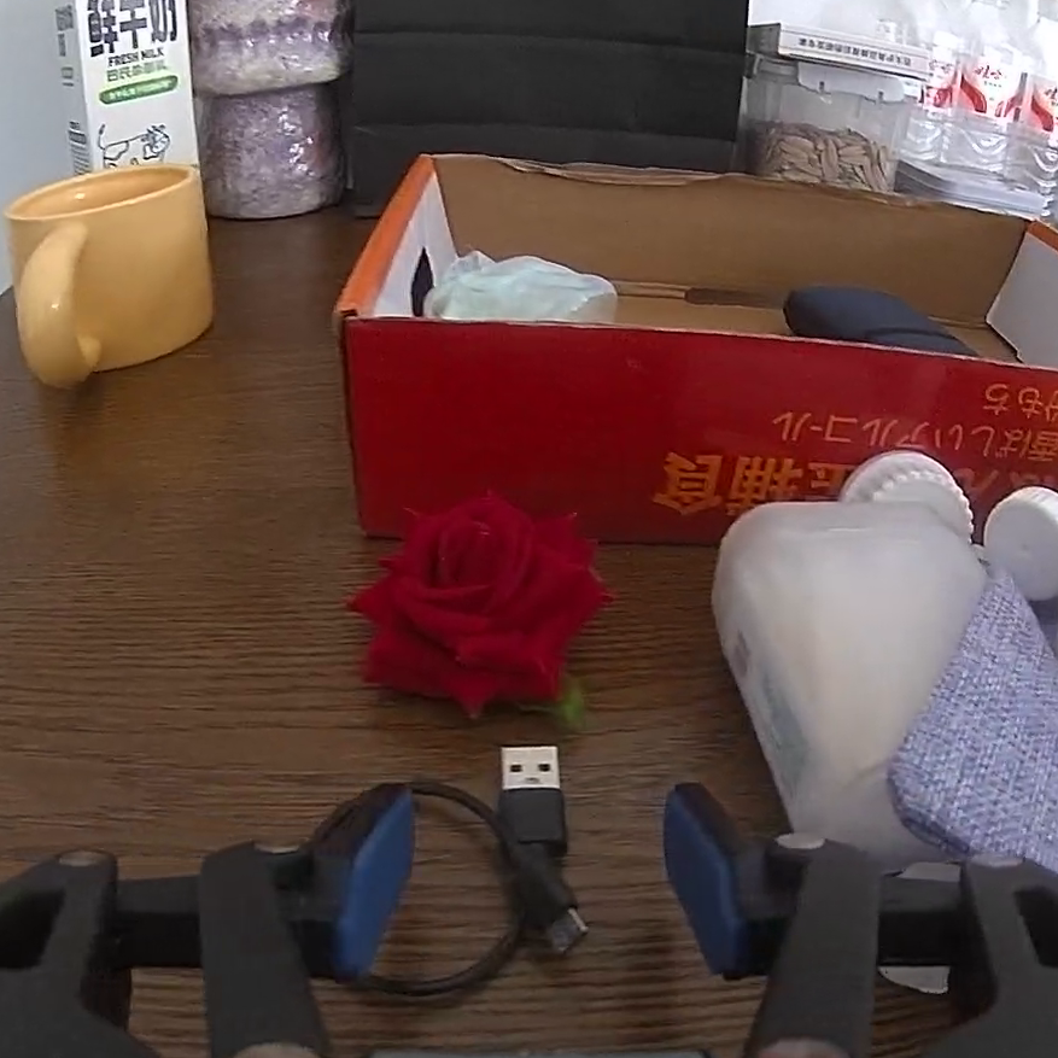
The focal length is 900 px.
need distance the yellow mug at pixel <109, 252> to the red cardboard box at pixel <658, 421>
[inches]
9.9 inches
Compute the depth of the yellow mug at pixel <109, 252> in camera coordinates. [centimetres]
33.0 centimetres
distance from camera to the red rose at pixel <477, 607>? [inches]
7.8 inches
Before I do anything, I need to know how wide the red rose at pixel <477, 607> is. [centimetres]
4.6 centimetres
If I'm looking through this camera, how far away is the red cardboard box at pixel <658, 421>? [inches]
9.4 inches
